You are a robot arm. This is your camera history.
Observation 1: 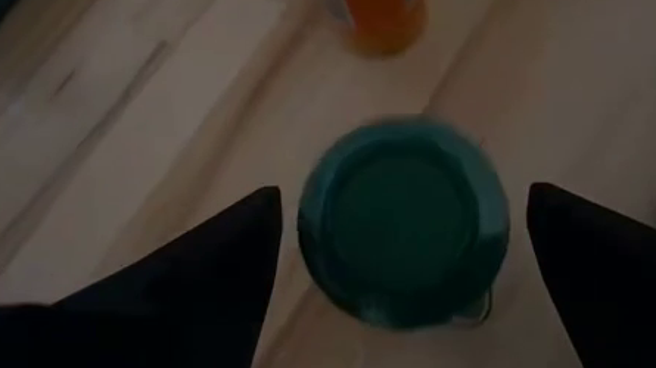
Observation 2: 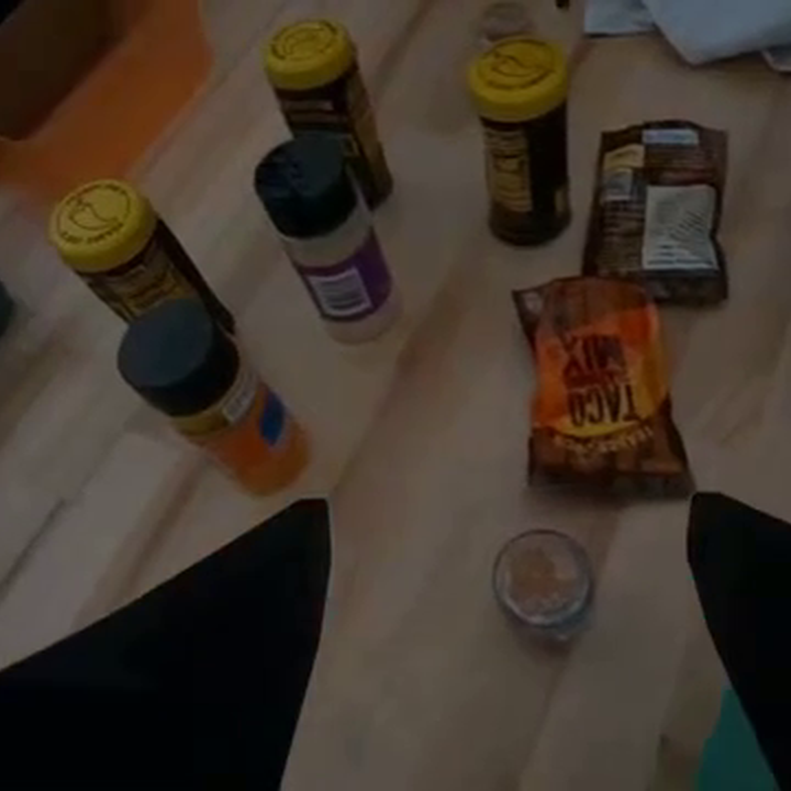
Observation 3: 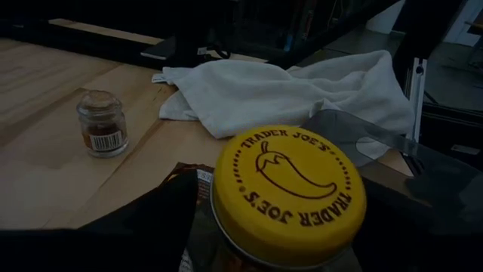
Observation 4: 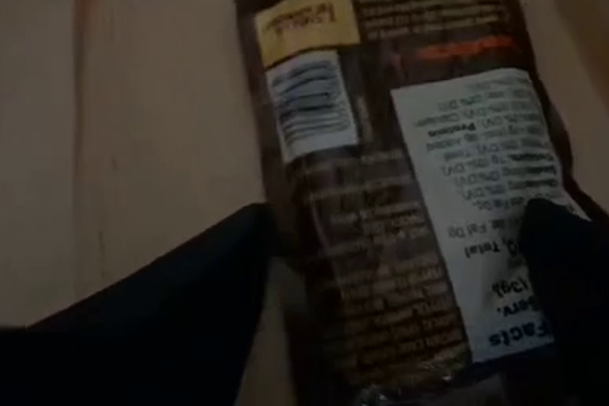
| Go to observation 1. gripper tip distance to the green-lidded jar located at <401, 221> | 10 mm. |
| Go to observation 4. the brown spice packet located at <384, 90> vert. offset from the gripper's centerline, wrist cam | 31 mm up. |
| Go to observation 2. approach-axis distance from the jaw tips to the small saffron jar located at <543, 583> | 138 mm. |
